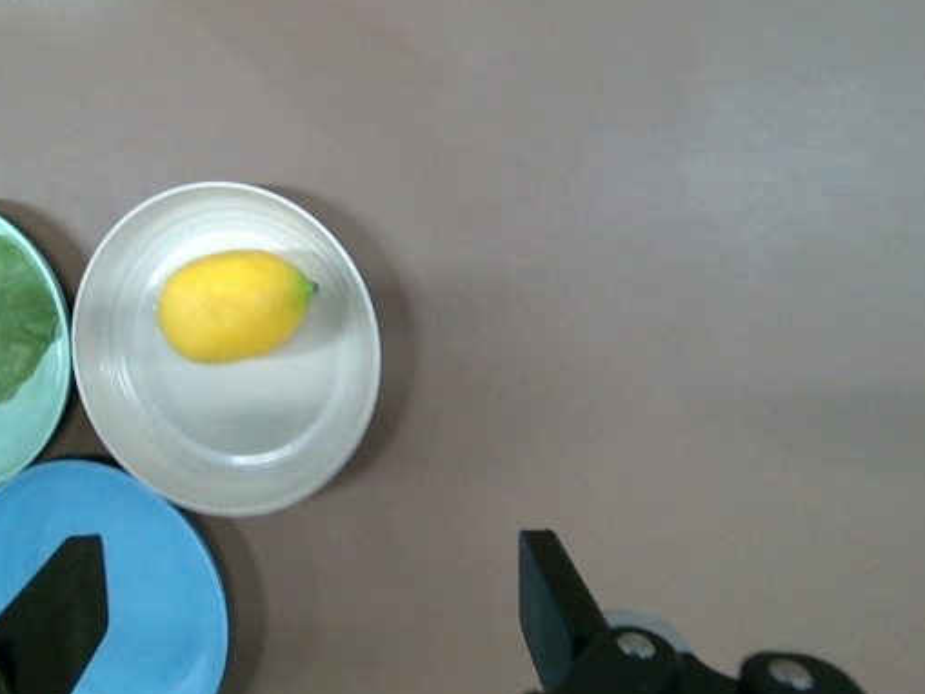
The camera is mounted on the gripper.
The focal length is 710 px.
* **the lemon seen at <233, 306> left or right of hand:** left
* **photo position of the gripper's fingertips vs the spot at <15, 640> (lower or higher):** higher
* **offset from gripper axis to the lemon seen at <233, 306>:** left 5.6 cm, up 2.3 cm
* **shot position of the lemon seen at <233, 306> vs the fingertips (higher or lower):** higher
